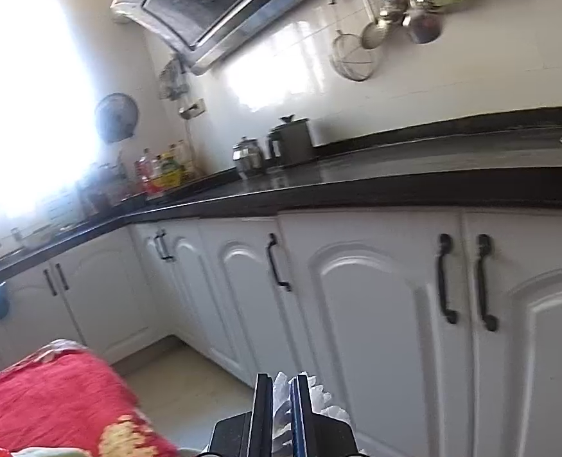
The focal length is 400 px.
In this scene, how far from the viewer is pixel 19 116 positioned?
1921mm

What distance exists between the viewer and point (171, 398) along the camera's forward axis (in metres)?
1.427

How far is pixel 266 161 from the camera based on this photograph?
1.378 meters

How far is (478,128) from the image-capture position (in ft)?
2.985

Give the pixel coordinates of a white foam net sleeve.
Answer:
(313, 397)

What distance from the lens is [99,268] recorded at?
1679mm

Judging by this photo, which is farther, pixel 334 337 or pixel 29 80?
pixel 29 80

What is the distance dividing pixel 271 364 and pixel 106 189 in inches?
62.84

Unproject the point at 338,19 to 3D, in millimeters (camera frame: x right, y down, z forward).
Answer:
(179, -678, 1134)

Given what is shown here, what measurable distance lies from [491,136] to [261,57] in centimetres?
103.5

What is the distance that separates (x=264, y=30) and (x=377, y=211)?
116.9 cm

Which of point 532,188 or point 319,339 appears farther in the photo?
point 319,339

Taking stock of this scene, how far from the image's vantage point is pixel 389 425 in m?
0.685

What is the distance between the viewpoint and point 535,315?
38.3 cm

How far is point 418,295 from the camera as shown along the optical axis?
53.5cm

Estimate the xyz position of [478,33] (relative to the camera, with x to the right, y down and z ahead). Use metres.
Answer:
(0.482, -0.505, 0.810)

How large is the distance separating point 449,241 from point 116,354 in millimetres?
1698

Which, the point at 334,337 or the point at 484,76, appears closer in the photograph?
the point at 334,337
